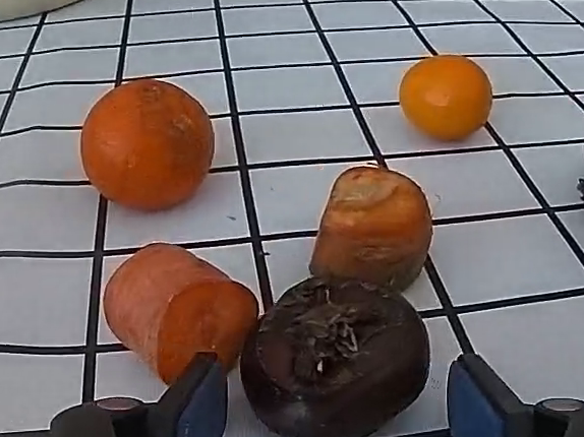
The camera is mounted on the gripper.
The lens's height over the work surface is 13.5cm.
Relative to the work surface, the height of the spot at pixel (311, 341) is 2.5cm.
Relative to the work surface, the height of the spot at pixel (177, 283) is 2.4cm.
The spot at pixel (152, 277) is 2.4cm above the work surface.
